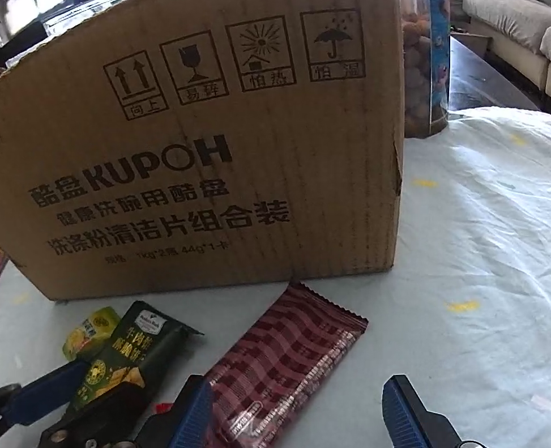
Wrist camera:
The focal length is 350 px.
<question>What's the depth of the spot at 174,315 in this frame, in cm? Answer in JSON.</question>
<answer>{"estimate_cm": 18}</answer>
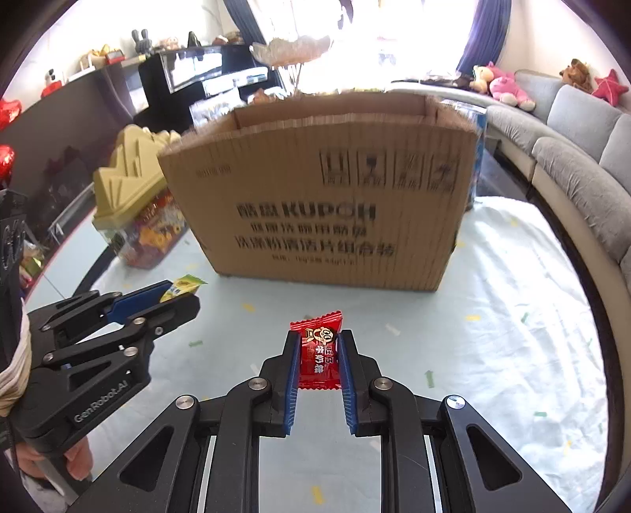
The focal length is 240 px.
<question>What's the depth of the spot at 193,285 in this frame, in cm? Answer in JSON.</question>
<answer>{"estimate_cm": 15}</answer>
